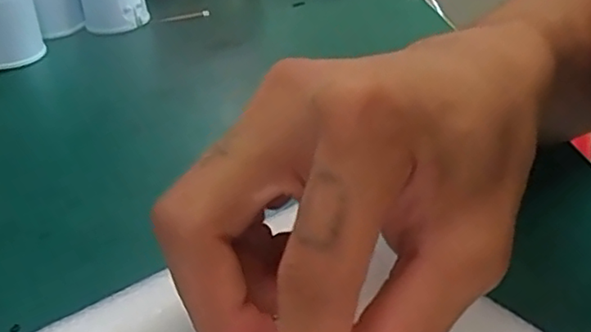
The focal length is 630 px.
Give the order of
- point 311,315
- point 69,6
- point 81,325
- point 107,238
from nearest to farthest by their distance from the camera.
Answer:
point 311,315
point 81,325
point 107,238
point 69,6

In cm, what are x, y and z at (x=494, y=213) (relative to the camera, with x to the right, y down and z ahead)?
(5.1, 1.2, 16.7)

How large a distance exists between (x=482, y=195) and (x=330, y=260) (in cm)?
4.7

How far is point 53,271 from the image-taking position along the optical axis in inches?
10.85

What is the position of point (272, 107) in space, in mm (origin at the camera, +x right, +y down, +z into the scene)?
(-6, -15, 161)

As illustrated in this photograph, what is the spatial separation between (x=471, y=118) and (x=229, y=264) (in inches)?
2.77

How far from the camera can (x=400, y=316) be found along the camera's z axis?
0.527ft

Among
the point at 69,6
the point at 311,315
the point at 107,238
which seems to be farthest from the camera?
the point at 69,6

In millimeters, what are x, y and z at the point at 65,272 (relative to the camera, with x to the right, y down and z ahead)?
(-101, 47, 274)

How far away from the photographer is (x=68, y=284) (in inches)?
10.51

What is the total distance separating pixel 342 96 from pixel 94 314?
117 mm

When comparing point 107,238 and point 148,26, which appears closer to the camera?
point 107,238

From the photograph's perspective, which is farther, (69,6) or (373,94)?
(69,6)

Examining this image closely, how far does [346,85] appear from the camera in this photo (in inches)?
5.89

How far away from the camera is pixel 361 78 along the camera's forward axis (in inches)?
5.92

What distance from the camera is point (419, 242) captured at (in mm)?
165

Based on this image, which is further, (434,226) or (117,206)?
(117,206)

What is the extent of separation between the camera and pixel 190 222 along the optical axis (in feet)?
0.498

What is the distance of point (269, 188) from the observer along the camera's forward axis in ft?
0.527

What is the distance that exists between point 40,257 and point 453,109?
205 millimetres

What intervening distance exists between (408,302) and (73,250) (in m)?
0.181

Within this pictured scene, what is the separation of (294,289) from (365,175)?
0.100ft

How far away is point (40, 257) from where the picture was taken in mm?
282
